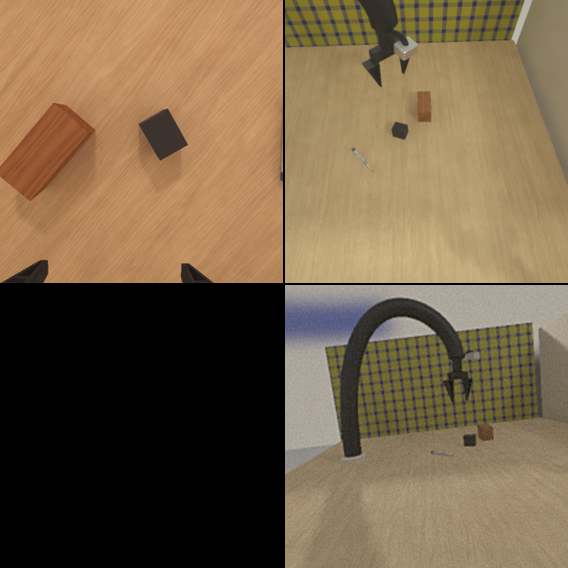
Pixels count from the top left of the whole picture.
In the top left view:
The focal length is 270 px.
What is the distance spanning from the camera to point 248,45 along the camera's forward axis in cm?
31.1

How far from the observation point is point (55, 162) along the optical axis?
10.16 inches

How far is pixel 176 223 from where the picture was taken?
1.071ft

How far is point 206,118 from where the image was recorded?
316 mm

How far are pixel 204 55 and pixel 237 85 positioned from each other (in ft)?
0.171

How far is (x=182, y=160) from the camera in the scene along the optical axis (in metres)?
0.320

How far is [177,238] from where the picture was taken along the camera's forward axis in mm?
328

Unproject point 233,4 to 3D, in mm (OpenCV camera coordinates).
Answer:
(103, -154, 306)

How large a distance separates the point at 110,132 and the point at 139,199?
0.286 ft

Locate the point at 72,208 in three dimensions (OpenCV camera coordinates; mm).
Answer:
(-83, 81, 319)

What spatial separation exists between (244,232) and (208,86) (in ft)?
0.594

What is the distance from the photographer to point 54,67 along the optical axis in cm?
30.3

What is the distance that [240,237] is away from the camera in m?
0.332
